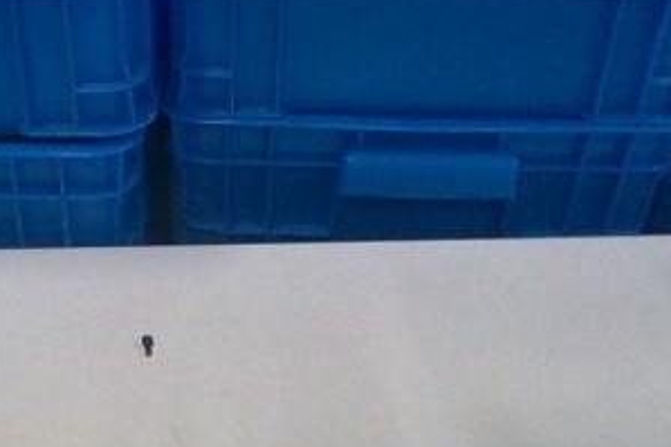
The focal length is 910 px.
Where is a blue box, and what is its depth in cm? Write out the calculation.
Location: (290, 178)
Edges: (176, 179), (658, 179)
Size in pixels = 658 - 176 = 482 px
Actual size: about 29.1 cm
Depth = focal length * actual size / size in pixels = 910 * 29.1 / 482 = 54.9 cm
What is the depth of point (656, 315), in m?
0.452
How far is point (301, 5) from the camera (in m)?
0.492
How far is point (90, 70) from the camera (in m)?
0.471
